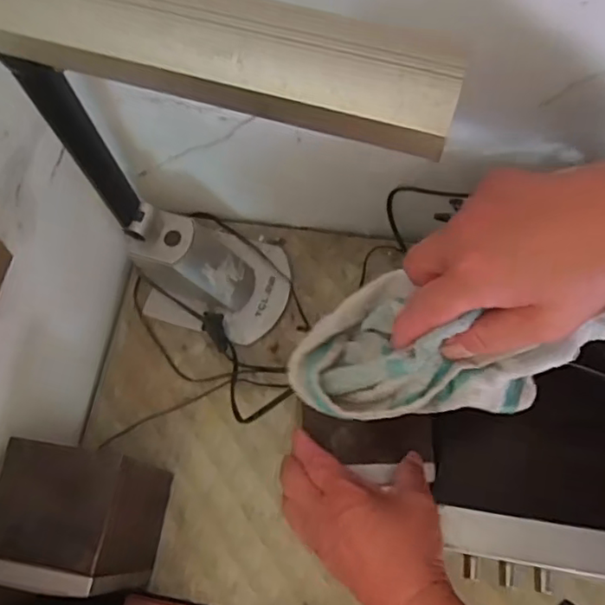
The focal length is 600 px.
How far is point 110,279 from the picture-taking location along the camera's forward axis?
1.869 ft

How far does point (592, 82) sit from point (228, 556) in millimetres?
498

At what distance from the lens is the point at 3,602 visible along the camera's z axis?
43.9 cm

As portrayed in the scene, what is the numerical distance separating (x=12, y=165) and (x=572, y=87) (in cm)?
42.4

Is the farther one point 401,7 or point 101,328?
point 101,328

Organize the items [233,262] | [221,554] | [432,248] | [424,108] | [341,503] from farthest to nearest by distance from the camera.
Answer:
[233,262]
[221,554]
[341,503]
[432,248]
[424,108]

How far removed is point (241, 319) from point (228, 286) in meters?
0.041

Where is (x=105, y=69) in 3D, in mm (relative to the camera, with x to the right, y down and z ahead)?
(-99, -116, 300)

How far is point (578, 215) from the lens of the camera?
262 millimetres

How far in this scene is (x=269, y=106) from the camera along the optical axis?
0.287 metres

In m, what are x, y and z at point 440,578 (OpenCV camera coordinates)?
(0.082, 0.163, 0.350)

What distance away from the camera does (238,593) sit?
0.544m

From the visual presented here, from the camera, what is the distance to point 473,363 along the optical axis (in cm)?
32.8

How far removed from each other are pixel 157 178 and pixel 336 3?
305 millimetres

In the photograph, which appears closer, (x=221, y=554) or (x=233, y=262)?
(x=221, y=554)

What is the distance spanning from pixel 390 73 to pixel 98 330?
0.404 meters

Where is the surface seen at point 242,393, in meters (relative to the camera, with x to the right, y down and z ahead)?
(-0.062, 0.094, 0.612)

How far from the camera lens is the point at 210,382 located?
1.967ft

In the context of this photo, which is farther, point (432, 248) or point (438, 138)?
point (432, 248)

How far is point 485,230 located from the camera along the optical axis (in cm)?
28.8

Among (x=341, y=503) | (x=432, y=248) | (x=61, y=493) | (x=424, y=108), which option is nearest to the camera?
(x=424, y=108)

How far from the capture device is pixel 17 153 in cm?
46.8

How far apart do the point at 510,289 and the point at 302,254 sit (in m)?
0.401
